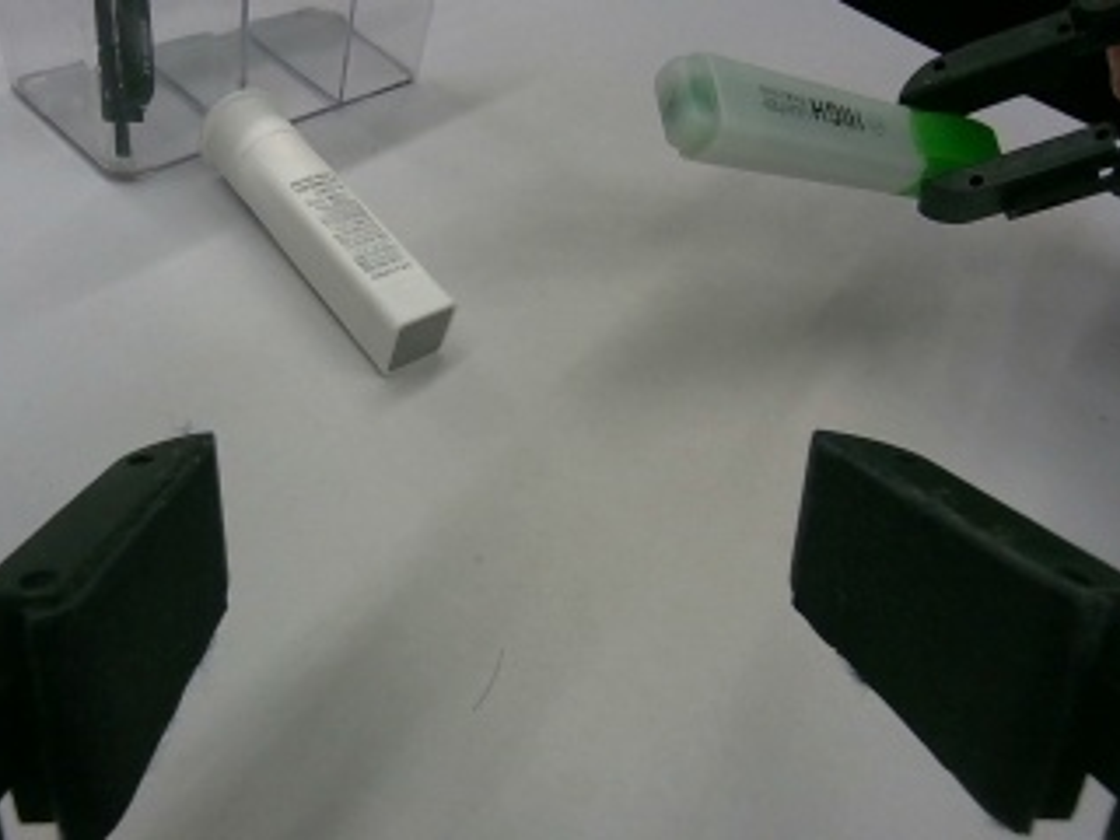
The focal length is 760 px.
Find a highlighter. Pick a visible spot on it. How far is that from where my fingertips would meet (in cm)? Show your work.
Where the fingertips would meet: pixel (515, 471), depth ≈ 11.4 cm
Highlighter: pixel (757, 120), depth ≈ 17.7 cm
Ahead = object depth - fingertip depth = 17.7 - 11.4 = 6.3 cm
Right of the fingertips ≈ 6.2 cm
Down from the fingertips ≈ -7.8 cm
Total distance = √(ahead² + right² + down²) = √(6.3² + 6.2² + (-7.8)²) = 11.8 cm
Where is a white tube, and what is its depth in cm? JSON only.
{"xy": [393, 306], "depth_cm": 18.0}
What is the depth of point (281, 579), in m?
0.15
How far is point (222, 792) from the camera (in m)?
0.13
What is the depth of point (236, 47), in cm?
20.8
